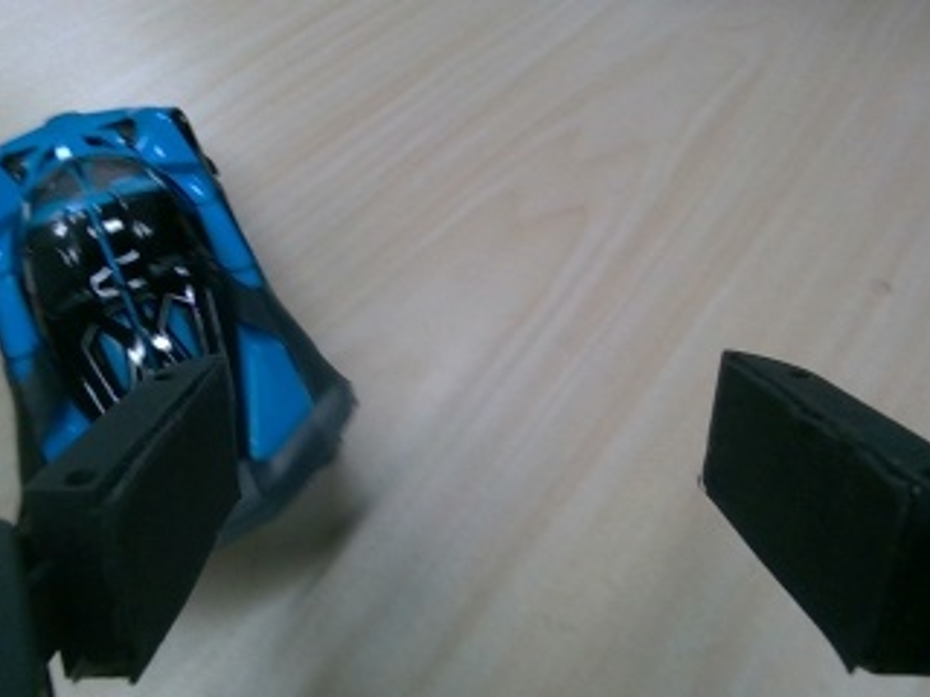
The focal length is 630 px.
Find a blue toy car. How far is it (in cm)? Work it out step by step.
Position in the image: (103, 245)
Edge pixels: (16, 403), (251, 258)
Size in the image = √((251 − 16)² + (403 − 258)²) = 276 px
True size ≈ 6.1 cm
Depth = focal length × true size ÷ size in the image = 630 × 6.1 ÷ 276 = 13.9 cm
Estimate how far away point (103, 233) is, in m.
0.14
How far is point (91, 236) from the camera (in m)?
0.14
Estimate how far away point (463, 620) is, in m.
0.14
